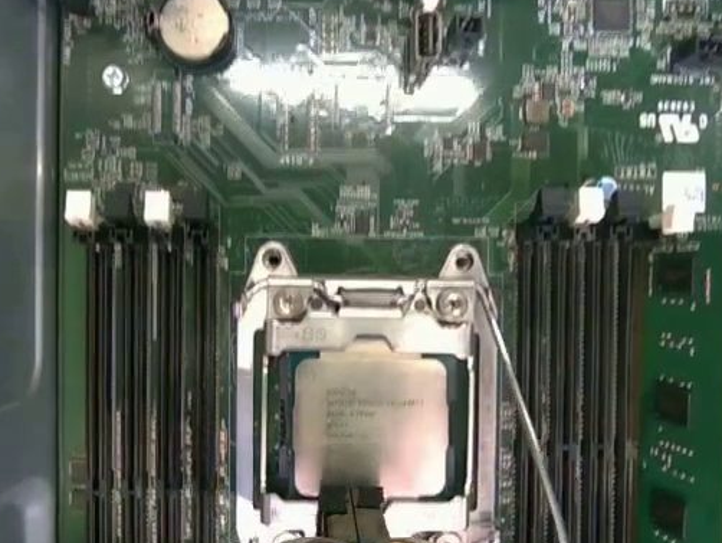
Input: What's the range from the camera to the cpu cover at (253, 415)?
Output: 16 centimeters
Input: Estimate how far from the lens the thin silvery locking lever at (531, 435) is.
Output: 17 centimeters
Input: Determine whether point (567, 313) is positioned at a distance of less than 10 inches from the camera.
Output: yes
